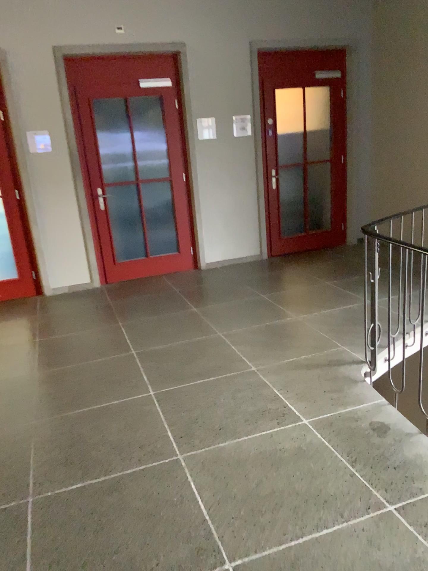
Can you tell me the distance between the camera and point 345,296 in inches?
170

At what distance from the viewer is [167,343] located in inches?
142

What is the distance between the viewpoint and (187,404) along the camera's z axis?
9.06 ft

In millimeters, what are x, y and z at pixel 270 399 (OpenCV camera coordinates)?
(327, 693, 2738)

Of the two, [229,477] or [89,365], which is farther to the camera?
[89,365]

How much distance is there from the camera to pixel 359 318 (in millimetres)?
3807

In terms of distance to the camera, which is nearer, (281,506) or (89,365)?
(281,506)

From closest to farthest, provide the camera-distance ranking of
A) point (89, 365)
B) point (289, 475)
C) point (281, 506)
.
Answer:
point (281, 506) < point (289, 475) < point (89, 365)

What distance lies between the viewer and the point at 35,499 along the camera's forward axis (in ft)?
6.82

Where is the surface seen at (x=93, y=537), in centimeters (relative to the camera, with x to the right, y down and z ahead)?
(-47, 101, 185)

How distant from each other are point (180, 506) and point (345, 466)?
2.48 feet

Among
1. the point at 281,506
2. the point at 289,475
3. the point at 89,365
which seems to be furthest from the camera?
the point at 89,365

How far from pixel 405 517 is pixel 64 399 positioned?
1.98 m

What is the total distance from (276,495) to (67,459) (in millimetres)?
1041

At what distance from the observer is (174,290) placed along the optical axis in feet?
16.1

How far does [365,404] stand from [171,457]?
1096 millimetres

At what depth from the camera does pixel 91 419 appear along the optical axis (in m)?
2.67

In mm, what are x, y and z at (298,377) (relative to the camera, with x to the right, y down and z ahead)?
(533, 608, 2951)

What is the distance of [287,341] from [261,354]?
284 millimetres

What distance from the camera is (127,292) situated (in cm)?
496

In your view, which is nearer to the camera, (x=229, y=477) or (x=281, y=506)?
(x=281, y=506)

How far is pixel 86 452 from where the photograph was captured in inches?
93.4

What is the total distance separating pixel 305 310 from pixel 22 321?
8.40 feet
